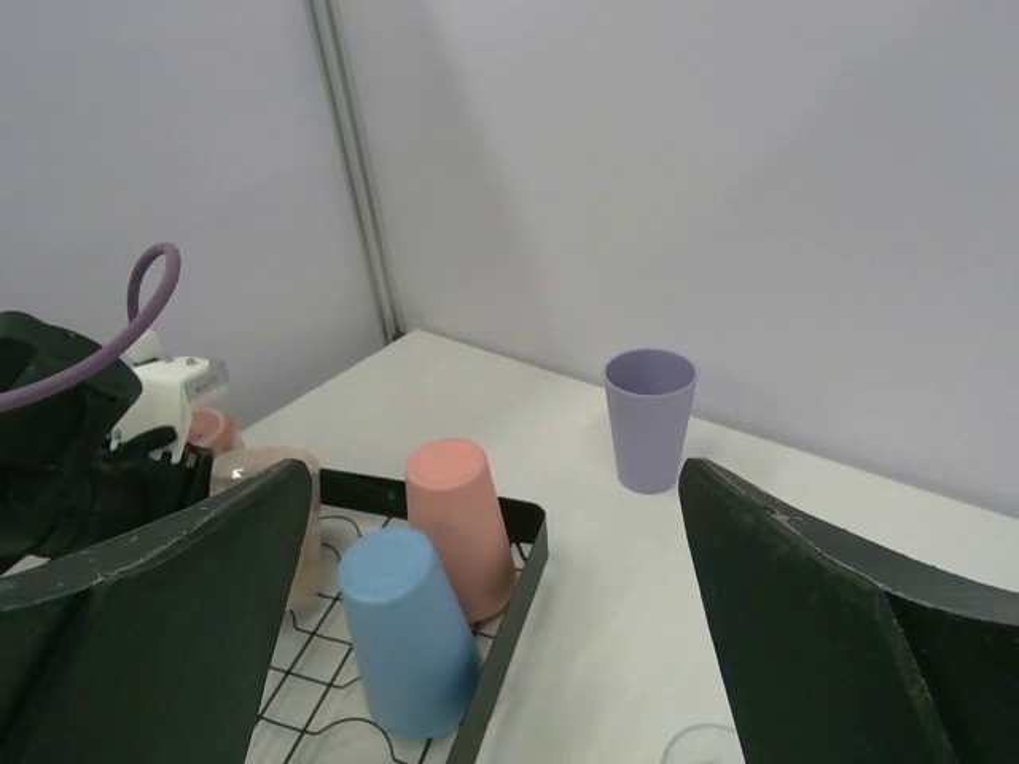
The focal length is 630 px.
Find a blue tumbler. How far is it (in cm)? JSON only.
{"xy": [416, 651], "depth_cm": 38.5}
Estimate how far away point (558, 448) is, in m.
0.717
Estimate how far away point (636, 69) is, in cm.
59.9
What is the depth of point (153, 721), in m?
0.083
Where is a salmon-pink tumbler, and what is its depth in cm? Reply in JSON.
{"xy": [451, 489], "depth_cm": 44.1}
